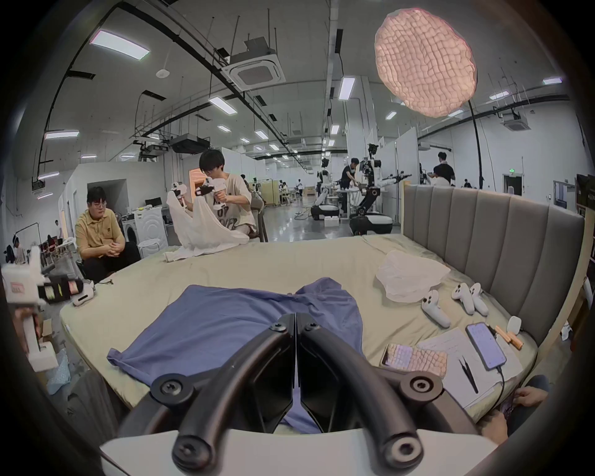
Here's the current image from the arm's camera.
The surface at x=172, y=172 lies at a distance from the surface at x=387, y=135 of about 9.24 metres.
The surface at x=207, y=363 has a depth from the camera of 0.30 metres.
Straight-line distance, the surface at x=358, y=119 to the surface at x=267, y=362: 6.88 metres.
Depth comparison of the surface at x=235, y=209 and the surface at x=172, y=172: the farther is the surface at x=172, y=172.
